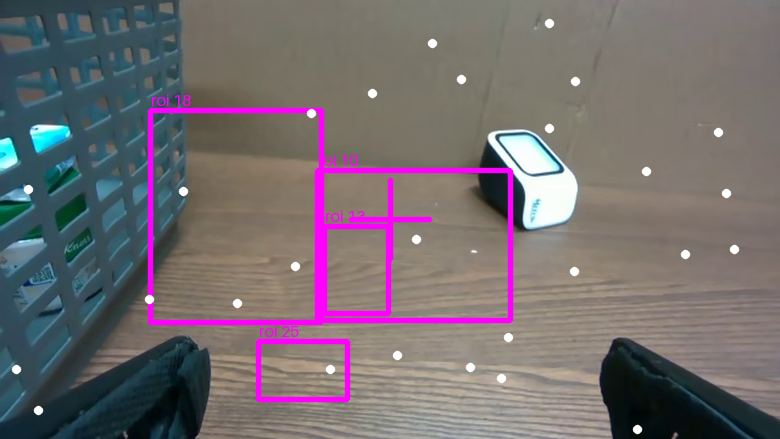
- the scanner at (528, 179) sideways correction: 16 cm to the right
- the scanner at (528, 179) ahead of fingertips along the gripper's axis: 38 cm
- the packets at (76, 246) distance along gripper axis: 13 cm
